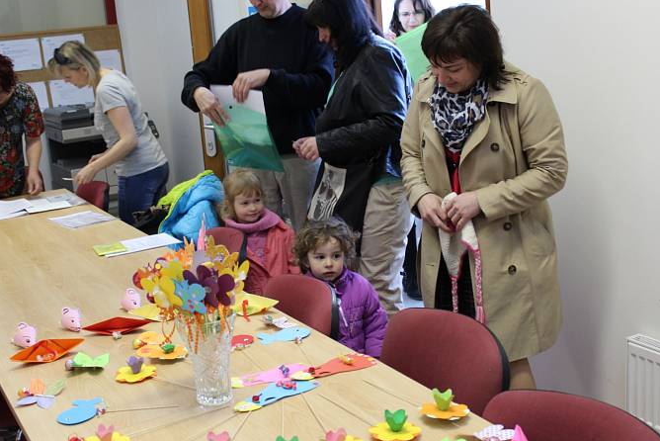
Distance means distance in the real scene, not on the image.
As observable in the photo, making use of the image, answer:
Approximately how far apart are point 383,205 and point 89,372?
1.40 m

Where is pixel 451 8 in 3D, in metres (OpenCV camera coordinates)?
(0.35, -0.62, 2.35)

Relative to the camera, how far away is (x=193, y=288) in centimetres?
161

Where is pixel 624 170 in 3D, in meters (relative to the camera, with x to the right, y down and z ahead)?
(0.97, -0.16, 2.64)

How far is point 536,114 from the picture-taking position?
2356 mm

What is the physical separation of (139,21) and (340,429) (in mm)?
5288

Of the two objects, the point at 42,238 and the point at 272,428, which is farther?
the point at 42,238

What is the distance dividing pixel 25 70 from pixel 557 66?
446cm

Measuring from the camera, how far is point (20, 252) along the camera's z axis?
3.21 meters

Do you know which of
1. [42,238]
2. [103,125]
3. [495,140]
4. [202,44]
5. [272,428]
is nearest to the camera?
[272,428]

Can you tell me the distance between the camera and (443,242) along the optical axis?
2553mm

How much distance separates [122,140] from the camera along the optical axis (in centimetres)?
400

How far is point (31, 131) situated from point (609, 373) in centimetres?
296

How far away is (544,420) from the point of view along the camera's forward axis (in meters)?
1.60

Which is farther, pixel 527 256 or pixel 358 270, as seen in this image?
pixel 358 270

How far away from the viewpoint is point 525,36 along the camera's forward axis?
2.90 metres

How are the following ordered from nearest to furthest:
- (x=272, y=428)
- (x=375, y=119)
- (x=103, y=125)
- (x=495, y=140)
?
(x=272, y=428)
(x=495, y=140)
(x=375, y=119)
(x=103, y=125)

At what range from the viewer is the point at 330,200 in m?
3.14

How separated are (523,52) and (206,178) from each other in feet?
5.44

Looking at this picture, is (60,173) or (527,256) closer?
(527,256)

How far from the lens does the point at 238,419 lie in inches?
66.5

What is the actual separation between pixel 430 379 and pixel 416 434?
0.53m

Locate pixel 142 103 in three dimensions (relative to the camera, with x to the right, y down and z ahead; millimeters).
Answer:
(-1497, -936, 6381)
